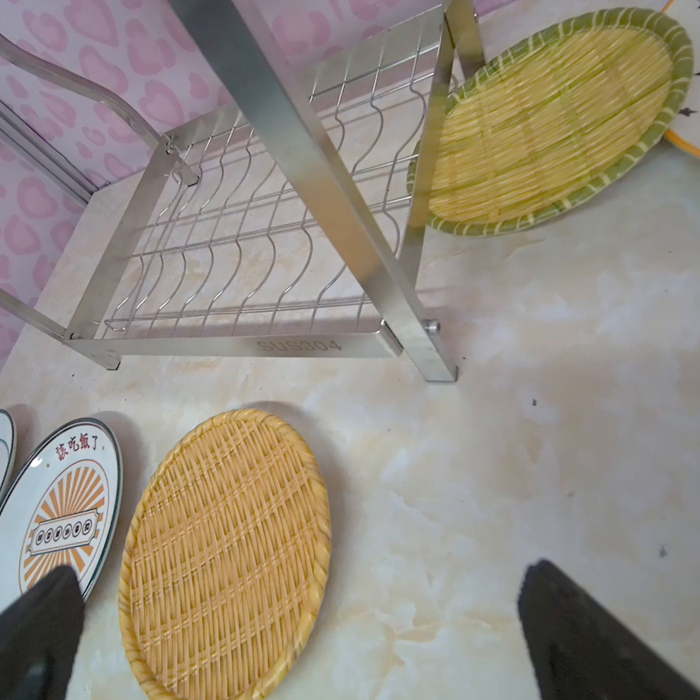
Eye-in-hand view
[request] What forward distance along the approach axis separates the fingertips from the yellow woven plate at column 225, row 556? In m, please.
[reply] 0.148 metres
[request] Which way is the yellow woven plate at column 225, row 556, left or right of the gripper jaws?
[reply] Left
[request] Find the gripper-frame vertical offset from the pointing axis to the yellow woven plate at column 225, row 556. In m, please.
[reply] Down 0.175 metres
